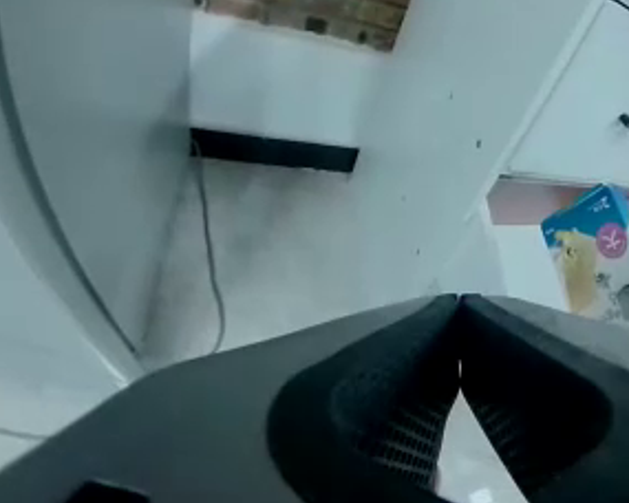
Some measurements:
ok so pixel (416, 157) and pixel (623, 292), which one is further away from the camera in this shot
pixel (416, 157)

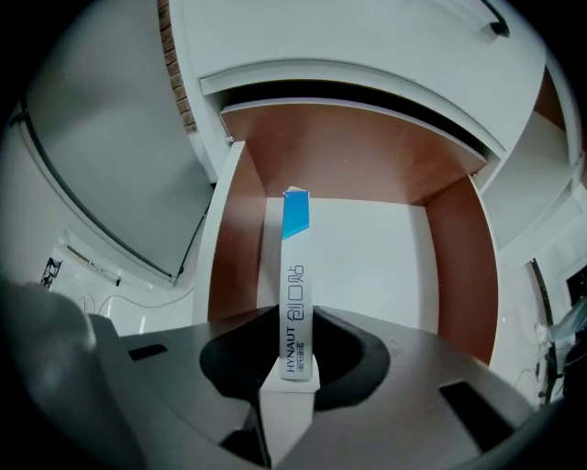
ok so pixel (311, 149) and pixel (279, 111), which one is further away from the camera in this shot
pixel (311, 149)

